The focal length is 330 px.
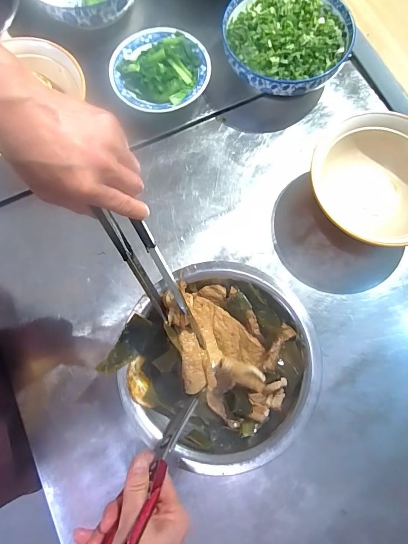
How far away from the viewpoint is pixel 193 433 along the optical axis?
17.24 inches

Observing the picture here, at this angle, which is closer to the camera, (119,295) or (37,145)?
(37,145)

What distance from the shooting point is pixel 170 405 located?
0.438m

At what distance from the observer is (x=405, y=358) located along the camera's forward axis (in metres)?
0.474

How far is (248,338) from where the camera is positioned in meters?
0.464

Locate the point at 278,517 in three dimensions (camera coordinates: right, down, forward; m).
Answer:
(0.101, 0.328, 0.437)

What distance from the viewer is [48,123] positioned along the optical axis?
25.5 cm

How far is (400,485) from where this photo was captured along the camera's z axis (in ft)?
1.442

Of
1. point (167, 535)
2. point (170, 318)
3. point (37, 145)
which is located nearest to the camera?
point (37, 145)

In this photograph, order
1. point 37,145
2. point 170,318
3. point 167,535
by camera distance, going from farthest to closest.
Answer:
point 170,318
point 167,535
point 37,145

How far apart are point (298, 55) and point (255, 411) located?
0.557 metres

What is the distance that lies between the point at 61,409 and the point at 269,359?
31.4 cm

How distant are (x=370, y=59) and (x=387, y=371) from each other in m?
0.541

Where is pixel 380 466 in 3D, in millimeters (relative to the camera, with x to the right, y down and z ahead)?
(248, 272, 448)

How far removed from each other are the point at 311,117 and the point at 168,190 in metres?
0.290

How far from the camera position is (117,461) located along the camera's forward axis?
466mm

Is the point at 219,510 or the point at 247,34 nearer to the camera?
the point at 219,510

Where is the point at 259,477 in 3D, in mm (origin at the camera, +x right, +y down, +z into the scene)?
(78, 285, 455)

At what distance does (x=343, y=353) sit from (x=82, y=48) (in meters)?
0.735

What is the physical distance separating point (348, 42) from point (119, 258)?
0.530 m

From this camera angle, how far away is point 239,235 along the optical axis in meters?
0.537

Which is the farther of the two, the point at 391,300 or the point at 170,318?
the point at 391,300

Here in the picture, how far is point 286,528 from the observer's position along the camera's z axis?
1.427ft
